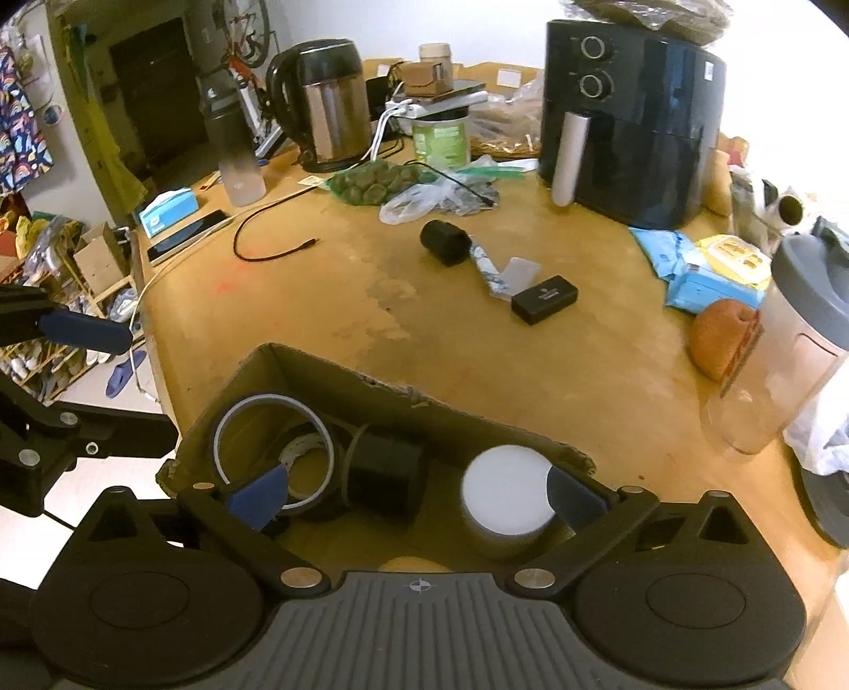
<question>Cropping slivers off the image's upper edge, which object is lost sooner, the white-topped round jar or the short black cylinder near x=444, y=243?</question>
<answer>the short black cylinder</answer>
<question>Measuring in pixels up from the bottom edge of the photo, is the black spool at a lesser height than the short black cylinder near x=444, y=243?</question>
<answer>yes</answer>
<question>If the dark tape roll were pushed to the left in the image, would it end up nearer the photo's centre?</question>
<answer>no</answer>
<question>Which way does the white-topped round jar slide in the picture if it's pulled away from the dark tape roll, left or right?</question>
<answer>right</answer>
<question>Assuming they are the same real size, which would fill more of this camera's frame, the white-topped round jar or the short black cylinder near x=444, y=243?</question>
<answer>the white-topped round jar</answer>
